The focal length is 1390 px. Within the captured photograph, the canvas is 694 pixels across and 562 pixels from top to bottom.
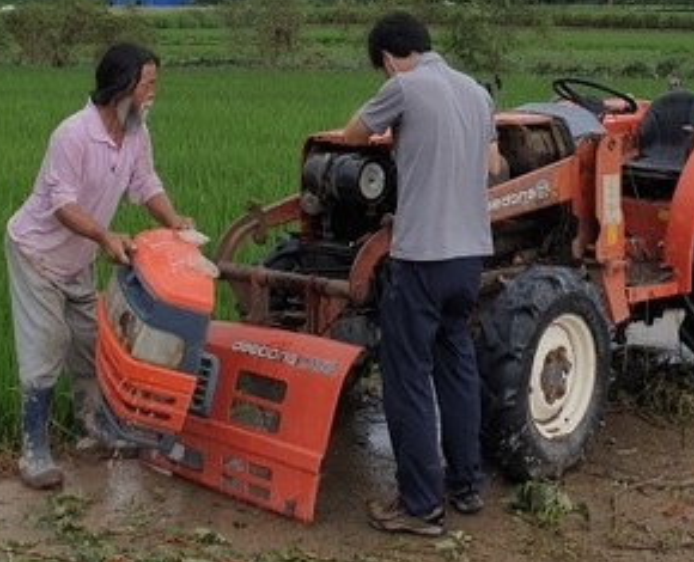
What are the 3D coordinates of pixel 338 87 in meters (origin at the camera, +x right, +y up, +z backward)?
(-0.13, 3.14, -22.47)

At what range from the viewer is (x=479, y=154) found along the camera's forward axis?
4078mm

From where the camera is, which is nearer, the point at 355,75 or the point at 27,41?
the point at 355,75

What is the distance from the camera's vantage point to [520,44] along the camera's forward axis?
28.3 metres

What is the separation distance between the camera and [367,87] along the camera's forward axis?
22383 millimetres

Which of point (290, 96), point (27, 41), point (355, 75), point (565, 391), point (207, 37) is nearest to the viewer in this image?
point (565, 391)

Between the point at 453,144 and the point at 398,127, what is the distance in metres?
0.18

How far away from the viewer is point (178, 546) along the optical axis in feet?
13.1

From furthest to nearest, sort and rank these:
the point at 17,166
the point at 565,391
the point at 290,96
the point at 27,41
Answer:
the point at 27,41 → the point at 290,96 → the point at 17,166 → the point at 565,391

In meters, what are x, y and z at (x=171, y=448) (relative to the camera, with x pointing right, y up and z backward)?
(-0.56, -0.53, -4.52)

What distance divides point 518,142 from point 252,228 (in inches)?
39.6

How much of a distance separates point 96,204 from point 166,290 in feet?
1.94

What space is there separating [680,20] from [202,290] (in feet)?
142

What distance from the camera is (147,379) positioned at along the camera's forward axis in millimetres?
4026

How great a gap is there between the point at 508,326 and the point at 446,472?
1.65 ft

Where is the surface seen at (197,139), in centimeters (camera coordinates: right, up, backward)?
(-133, 127, -1251)

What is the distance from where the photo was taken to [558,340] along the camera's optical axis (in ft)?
14.8

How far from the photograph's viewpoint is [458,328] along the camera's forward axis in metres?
4.12

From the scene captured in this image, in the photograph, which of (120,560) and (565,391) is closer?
(120,560)

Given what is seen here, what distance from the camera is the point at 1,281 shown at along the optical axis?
6.37m

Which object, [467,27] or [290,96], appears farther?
[467,27]

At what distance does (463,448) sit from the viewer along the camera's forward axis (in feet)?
13.8

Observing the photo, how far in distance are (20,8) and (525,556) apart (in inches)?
1236
